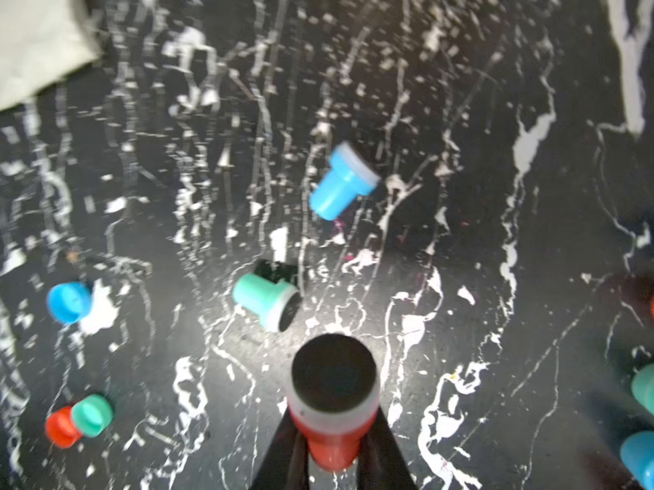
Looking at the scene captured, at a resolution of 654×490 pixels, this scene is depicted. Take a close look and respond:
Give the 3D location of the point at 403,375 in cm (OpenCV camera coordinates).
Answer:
(4.7, 7.4, 16.5)

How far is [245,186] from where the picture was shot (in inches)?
6.56

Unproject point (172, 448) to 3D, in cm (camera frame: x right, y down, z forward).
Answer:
(-11.5, 14.2, 20.7)

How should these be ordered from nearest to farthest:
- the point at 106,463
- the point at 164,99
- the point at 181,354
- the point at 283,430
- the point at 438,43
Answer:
the point at 283,430
the point at 438,43
the point at 164,99
the point at 181,354
the point at 106,463

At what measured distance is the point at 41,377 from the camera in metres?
0.221

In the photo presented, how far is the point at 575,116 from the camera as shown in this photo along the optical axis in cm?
13.0

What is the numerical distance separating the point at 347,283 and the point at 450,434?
0.108m

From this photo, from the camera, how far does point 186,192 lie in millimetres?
174

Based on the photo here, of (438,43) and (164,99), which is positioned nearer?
(438,43)

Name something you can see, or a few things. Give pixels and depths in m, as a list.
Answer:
- red stamp (332, 407): 0.065 m

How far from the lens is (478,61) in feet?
0.441

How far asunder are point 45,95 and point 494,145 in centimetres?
27.2

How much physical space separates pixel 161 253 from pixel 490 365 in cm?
21.4

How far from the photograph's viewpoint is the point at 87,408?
209mm

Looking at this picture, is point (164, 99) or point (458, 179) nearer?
point (458, 179)

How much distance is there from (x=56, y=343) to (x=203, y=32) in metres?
0.231

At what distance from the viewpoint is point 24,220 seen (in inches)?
7.90

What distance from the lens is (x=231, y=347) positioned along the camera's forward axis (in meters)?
0.185
